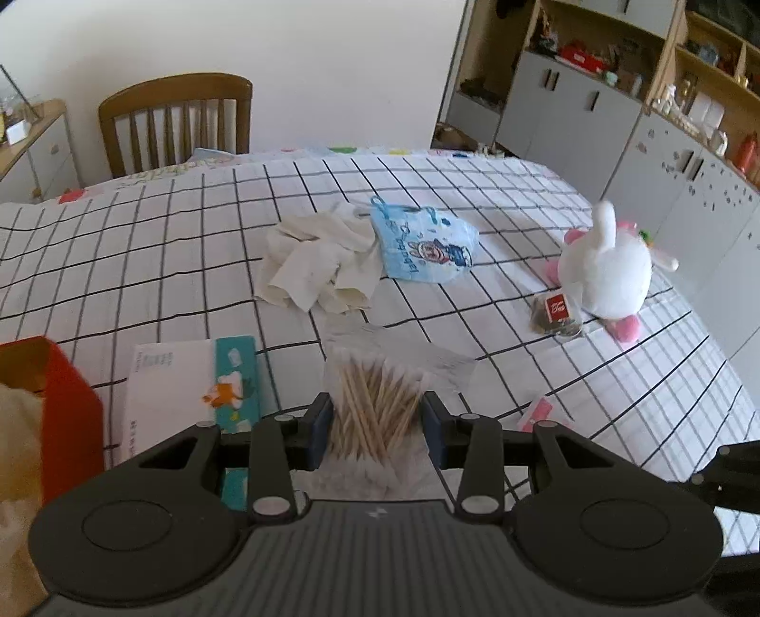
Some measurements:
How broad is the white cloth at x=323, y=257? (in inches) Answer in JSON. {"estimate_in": 3.8}
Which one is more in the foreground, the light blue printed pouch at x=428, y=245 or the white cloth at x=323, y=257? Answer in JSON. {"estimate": "white cloth"}
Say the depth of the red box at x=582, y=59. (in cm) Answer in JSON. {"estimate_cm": 148.6}
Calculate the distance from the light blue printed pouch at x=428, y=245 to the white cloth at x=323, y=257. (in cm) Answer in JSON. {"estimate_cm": 10.3}
